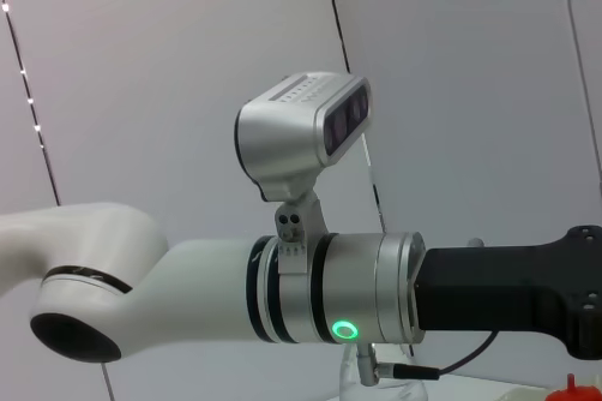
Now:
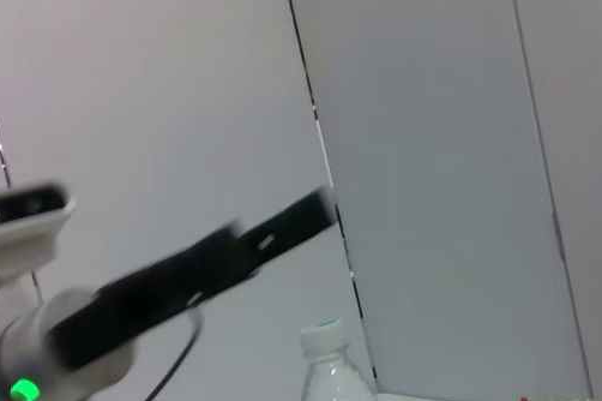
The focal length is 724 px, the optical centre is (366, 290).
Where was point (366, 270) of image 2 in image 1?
hidden
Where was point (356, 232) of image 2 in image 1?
[395, 206]
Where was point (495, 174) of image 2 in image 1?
[541, 143]
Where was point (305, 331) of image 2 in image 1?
hidden
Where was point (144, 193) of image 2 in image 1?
[182, 167]
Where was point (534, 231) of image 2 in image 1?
[581, 202]
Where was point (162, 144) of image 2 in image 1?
[199, 117]
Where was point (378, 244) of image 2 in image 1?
[417, 218]
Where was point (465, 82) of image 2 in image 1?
[511, 47]
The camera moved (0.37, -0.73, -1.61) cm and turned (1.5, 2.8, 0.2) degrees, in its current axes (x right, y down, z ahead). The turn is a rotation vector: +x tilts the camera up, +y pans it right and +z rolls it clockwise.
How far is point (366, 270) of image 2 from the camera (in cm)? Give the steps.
In image 1: hidden, so can't triangulate
Depth ≈ 101.2 cm
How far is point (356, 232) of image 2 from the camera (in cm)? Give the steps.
In image 1: (395, 206)
Lens distortion: small
Corrected for the turn = (395, 206) rotated by (-1.5, -2.8, -0.2) degrees = (359, 225)
Disparity in y = 225 - 232 = -7 px, too small to triangulate
Depth ≈ 100.6 cm
